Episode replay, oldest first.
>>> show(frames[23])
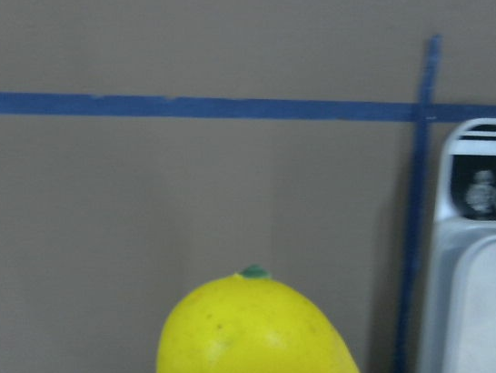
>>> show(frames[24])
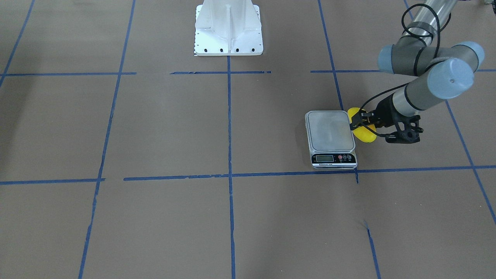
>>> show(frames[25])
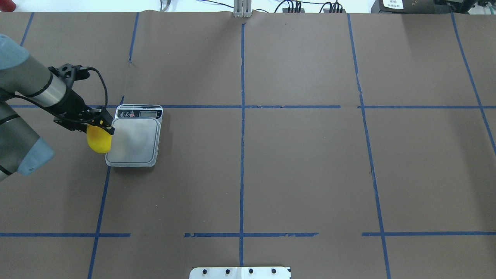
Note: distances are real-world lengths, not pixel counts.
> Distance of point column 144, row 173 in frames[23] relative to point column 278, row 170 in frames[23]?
73 mm.
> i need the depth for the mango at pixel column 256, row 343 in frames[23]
118 mm.
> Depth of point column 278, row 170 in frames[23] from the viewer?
233 mm.
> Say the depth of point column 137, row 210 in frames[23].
224 mm.
